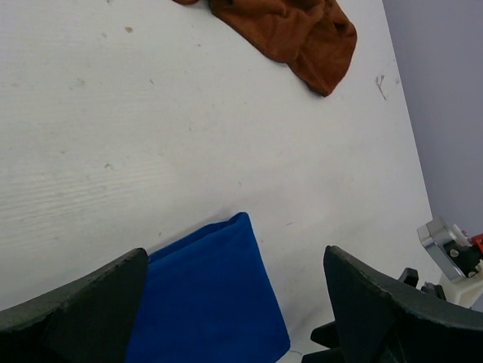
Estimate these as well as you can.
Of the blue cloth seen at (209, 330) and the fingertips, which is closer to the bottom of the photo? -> The blue cloth seen at (209, 330).
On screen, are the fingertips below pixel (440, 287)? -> No.
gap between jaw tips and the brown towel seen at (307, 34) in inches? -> Approx. 13.3 inches.
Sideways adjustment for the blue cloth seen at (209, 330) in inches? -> Left by 1.2 inches.
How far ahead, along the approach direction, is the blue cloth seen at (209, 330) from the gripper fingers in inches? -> Approx. 0.7 inches.
